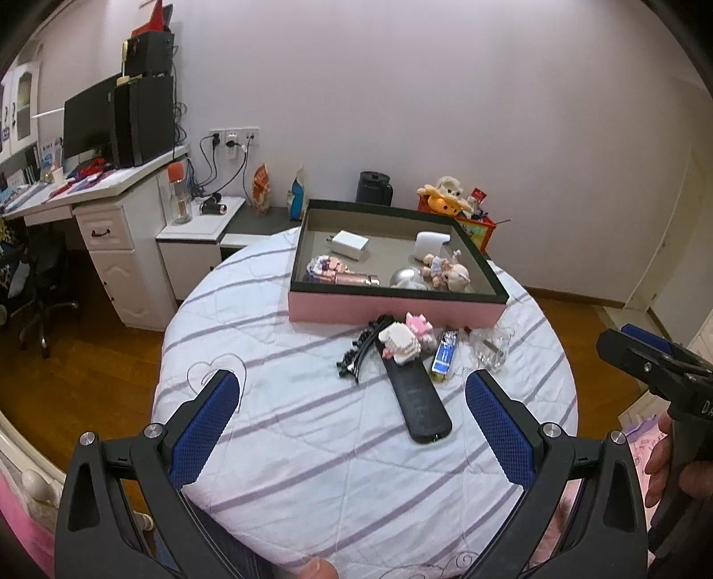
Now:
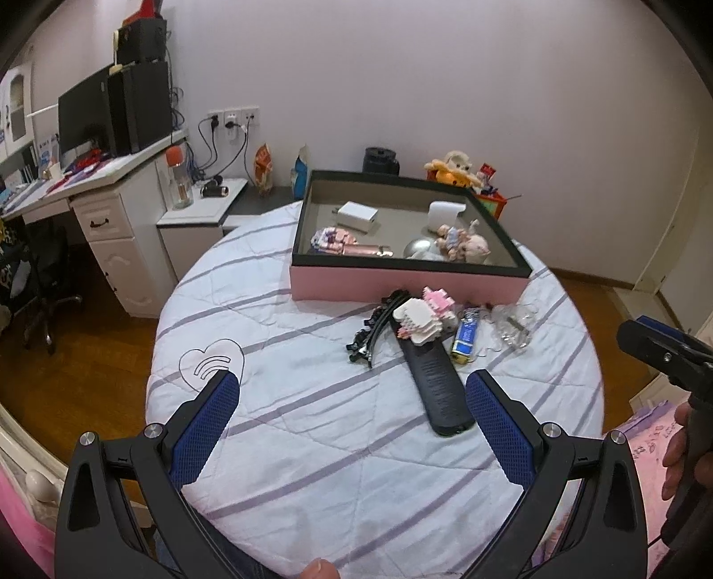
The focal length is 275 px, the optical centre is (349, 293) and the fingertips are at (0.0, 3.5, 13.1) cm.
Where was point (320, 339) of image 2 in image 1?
[314, 357]
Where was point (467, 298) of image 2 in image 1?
[446, 322]
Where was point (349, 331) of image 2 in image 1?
[339, 350]
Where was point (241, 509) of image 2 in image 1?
[241, 502]
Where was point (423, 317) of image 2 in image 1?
[404, 340]
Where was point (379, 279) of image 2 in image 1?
[367, 304]
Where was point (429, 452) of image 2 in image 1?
[407, 457]
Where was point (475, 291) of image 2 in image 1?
[454, 317]
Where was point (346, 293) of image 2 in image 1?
[337, 316]
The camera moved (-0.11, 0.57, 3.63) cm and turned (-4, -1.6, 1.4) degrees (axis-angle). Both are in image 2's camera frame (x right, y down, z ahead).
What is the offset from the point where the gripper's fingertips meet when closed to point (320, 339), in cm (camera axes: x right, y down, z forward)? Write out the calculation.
Match in image 1: (314, 357)
Lens distortion: small
Corrected for the turn = (314, 357) rotated by (4, 1.6, -1.4) degrees = (324, 338)
Disparity in x = 324 − 320 = 4 px, too small to triangulate
Estimated depth ≈ 26.0 cm
Right of the camera = (x − centre x) × depth ÷ focal length = (320 − 349) × 26.0 ÷ 275 = -2.7 cm
Down from the camera = (y − centre y) × depth ÷ focal length = (339 − 293) × 26.0 ÷ 275 = 4.3 cm
Offset = (right, down, depth) − fingertips = (-2.7, 4.3, 26.0) − (0.0, 3.5, 13.1) = (-2.7, 0.8, 12.9) cm
Between the fingers? no
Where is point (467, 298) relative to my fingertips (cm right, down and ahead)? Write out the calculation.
Match in image 1: (446, 322)
Lens distortion: too large to triangulate
Estimated depth ≈ 30.4 cm
Right of the camera ≈ 13.9 cm
Down from the camera ≈ 0.6 cm
Offset = (right, down, depth) − fingertips = (13.9, 0.6, 30.4) − (0.0, 3.5, 13.1) = (13.9, -2.9, 17.3) cm
Between the fingers? no
